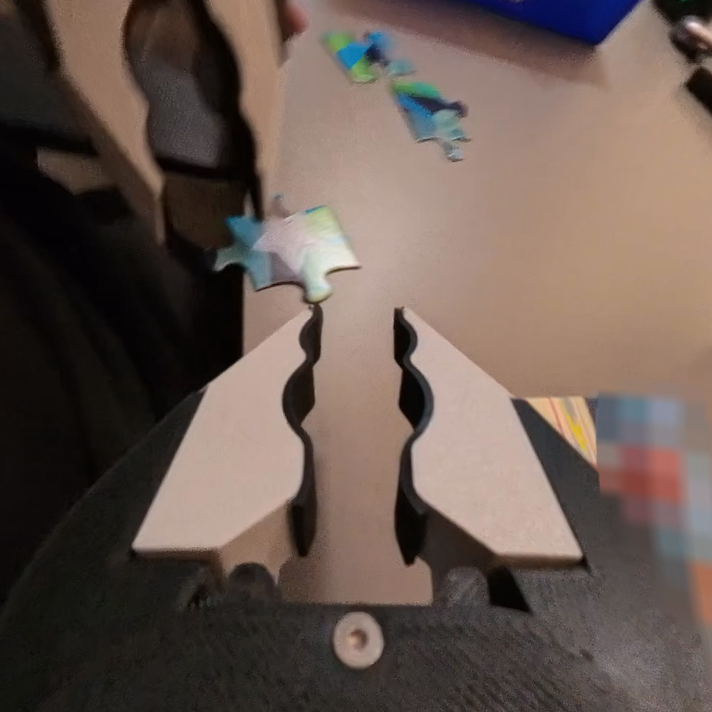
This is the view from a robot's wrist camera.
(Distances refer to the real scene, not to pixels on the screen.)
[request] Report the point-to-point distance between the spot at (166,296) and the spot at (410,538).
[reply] They're about 19.6 cm apart.
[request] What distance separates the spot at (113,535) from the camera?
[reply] Its depth is about 6.6 cm.
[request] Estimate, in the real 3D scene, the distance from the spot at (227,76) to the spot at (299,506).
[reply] I get 17.3 cm.
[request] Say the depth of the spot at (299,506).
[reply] 7.1 cm.
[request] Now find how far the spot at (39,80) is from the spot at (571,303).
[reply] I get 34.9 cm.
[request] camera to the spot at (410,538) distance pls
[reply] Estimated at 8.0 cm.
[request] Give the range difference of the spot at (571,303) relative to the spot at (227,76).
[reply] by 9.8 cm
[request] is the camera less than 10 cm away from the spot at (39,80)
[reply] Nope
